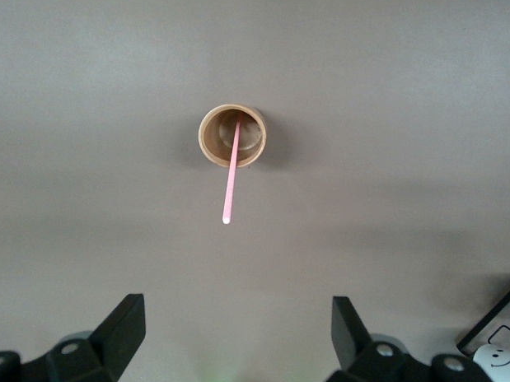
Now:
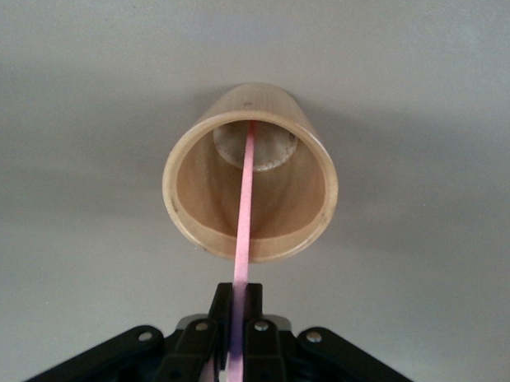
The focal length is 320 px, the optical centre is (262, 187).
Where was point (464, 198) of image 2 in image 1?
[362, 155]
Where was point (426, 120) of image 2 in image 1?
[328, 113]
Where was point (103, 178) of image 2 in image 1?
[163, 164]
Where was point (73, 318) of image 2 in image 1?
[144, 260]
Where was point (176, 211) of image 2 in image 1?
[203, 147]
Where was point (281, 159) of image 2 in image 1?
[255, 142]
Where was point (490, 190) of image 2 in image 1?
[375, 148]
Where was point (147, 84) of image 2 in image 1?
[185, 111]
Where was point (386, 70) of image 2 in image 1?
[302, 90]
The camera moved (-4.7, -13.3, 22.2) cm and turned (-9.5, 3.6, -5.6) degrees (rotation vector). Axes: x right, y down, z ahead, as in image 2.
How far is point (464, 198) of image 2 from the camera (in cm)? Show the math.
In image 1: (362, 155)
Lens distortion: small
Without the rotation = (362, 155) rotated by (9.5, -3.6, 5.6) degrees = (348, 110)
Shift in x = 348 - 464 = -116 px
Pixels from centre = 348 - 262 = 86 px
Depth = (focal length * move right - pixels from centre * move ahead) / shift = (320 * (-4.7) - 86 * 22.2) / (-116) = (-1504 - 1909.2) / (-116) = -3413.2 / (-116) = 29.4 cm
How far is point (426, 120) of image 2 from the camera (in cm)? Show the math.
In image 1: (328, 113)
Lens distortion: small
Without the rotation = (328, 113) rotated by (9.5, -3.6, 5.6) degrees = (320, 62)
Shift in x = 320 - 426 = -106 px
Pixels from centre = 320 - 262 = 58 px
Depth = (focal length * move right - pixels from centre * move ahead) / shift = (320 * (-4.7) - 58 * 22.2) / (-106) = (-1504 - 1287.6) / (-106) = -2791.6 / (-106) = 26.3 cm
